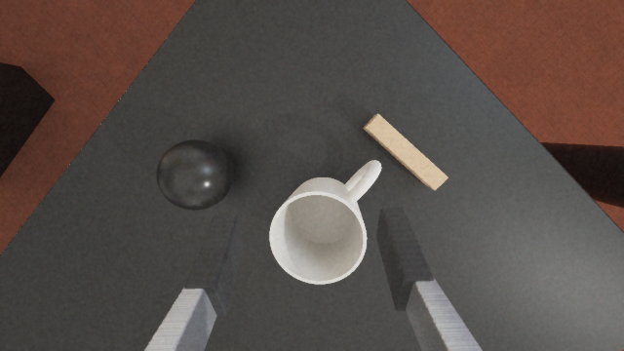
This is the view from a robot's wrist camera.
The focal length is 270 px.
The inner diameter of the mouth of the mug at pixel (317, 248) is 7.1 cm.
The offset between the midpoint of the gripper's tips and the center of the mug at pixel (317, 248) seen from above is 4.0 cm.
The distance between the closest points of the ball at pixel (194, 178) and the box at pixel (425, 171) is 13.0 cm.
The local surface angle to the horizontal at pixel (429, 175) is 1°.
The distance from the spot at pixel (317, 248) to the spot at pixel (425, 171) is 12.8 cm.
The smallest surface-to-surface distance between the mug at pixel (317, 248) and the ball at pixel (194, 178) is 5.5 cm.
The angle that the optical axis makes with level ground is 79°.
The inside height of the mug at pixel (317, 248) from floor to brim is 7.1 cm.
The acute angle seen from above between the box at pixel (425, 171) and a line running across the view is 41°.
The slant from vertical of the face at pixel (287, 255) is 1°.
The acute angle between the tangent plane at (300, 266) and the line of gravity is 1°.
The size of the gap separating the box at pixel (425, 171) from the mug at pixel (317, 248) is 1.6 cm.
